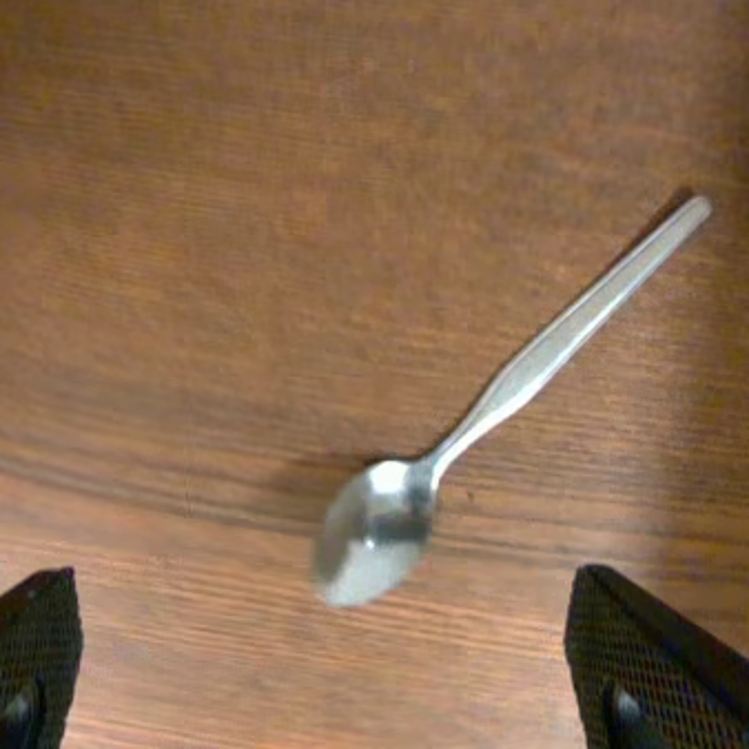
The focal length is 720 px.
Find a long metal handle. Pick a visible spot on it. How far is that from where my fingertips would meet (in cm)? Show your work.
Where the fingertips would meet: at (320, 606), depth ≈ 9.5 cm
Long metal handle: at (535, 364), depth ≈ 19.1 cm
Forward = object depth - fingertip depth = 19.1 - 9.5 = 9.6 cm
Right of the fingertips ≈ 5.6 cm
Down from the fingertips ≈ -3.0 cm
Distance = sqrt(forward^2 + right^2 + down^2) = sqrt(9.6^2 + 5.6^2 + (-3.0)^2) = 11.5 cm
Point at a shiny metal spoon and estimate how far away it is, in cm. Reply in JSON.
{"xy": [373, 537], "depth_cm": 19.6}
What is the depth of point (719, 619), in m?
0.194
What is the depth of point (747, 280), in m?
0.188
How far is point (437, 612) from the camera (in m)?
0.197
